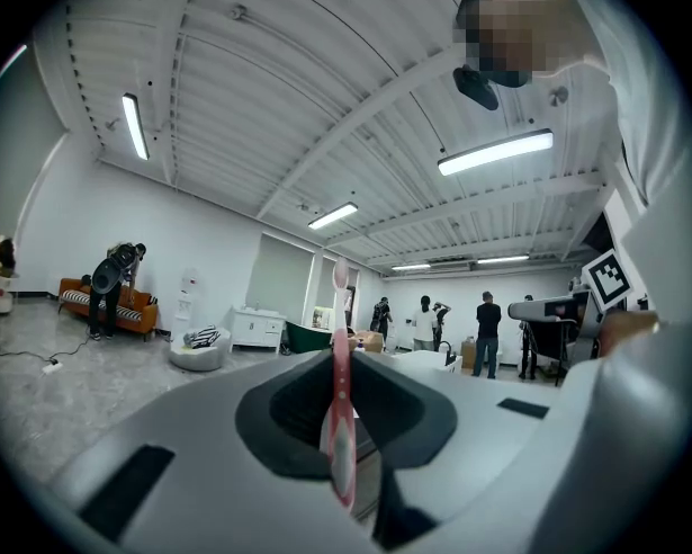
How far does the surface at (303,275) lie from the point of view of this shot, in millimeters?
4277 millimeters

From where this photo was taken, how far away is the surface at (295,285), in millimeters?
4101 millimeters

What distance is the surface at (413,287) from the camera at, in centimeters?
542.6 centimeters

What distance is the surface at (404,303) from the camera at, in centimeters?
552.7 centimeters

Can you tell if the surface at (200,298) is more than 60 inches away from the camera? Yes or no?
yes

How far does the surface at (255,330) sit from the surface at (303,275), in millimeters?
1842 millimeters

